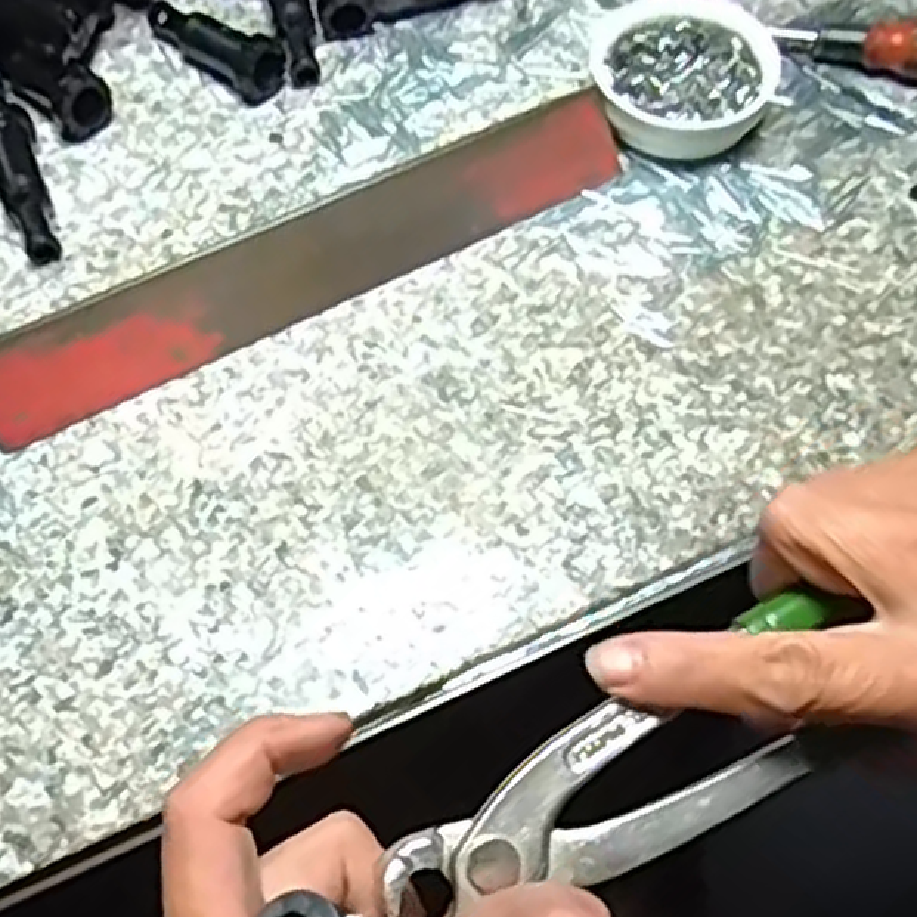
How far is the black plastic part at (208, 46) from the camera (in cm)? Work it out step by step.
Opposite edges: (155, 0), (280, 90)
Physical size ≈ 6.4 cm
Size in pixels = √((280 − 155)² + (90 − 0)²) = 154 px
Focal length ≈ 1100 px
Distance = focal length × physical size ÷ size in pixels = 1100 × 6.4 ÷ 154 = 45.7 cm
